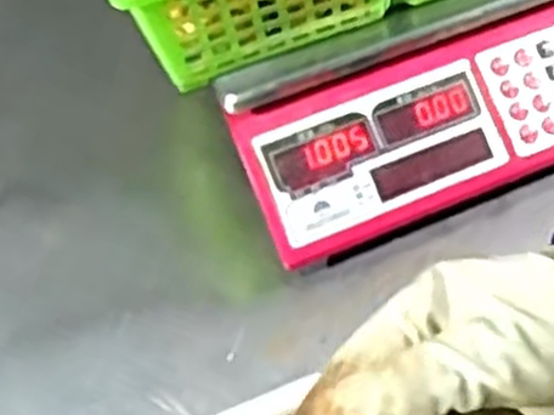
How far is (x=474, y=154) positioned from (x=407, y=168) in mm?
48

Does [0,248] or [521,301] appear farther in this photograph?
[0,248]

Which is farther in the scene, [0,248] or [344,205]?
[0,248]

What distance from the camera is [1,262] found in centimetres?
67.7

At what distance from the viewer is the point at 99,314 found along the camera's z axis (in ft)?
2.133

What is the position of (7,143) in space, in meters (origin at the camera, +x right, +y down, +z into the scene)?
(-0.192, -0.048, 0.717)

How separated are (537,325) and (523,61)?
36.8 centimetres

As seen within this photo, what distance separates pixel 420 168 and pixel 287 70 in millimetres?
110

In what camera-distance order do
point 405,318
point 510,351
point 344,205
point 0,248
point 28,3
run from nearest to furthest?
point 510,351 → point 405,318 → point 344,205 → point 0,248 → point 28,3

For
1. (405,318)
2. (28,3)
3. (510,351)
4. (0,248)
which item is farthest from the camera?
(28,3)

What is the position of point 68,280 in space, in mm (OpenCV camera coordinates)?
(-136, 47, 661)

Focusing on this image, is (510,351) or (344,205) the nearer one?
(510,351)

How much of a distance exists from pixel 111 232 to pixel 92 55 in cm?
19.9

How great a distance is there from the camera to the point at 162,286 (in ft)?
2.144

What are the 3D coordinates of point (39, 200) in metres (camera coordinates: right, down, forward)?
(-0.163, -0.006, 0.691)

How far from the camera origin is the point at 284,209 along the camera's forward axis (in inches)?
24.30

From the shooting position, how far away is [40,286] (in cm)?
66.3

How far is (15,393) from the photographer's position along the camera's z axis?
0.631 meters

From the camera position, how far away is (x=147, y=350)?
63.6cm

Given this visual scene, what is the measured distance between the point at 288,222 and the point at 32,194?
0.636 ft

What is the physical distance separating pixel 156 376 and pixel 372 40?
10.13 inches

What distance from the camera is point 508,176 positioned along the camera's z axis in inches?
24.72

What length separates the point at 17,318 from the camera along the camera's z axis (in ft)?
2.152
